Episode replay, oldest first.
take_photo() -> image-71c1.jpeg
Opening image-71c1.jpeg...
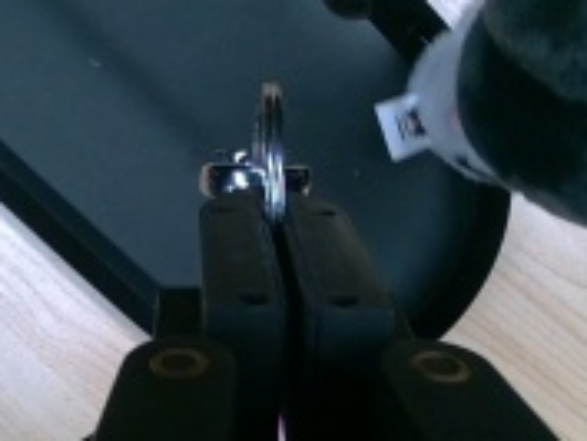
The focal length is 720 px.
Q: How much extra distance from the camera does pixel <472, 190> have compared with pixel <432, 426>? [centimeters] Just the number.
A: 22.8
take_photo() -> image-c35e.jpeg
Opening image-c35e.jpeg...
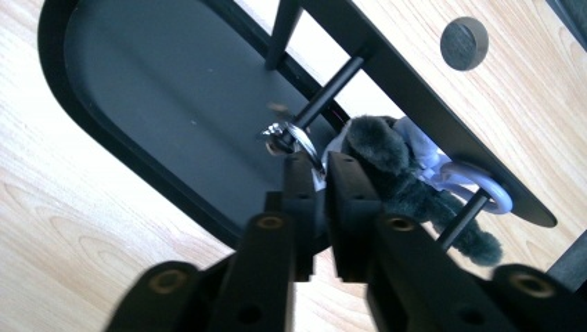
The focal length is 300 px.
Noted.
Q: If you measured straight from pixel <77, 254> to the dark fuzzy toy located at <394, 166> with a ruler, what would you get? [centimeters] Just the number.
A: 29.2
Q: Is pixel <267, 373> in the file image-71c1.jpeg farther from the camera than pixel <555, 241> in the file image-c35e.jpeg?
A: nope
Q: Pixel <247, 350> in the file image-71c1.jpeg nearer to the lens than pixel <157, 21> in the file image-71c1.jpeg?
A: yep
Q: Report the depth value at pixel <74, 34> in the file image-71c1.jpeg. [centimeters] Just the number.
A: 27.1
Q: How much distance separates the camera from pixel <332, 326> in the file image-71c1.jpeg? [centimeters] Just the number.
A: 8.0
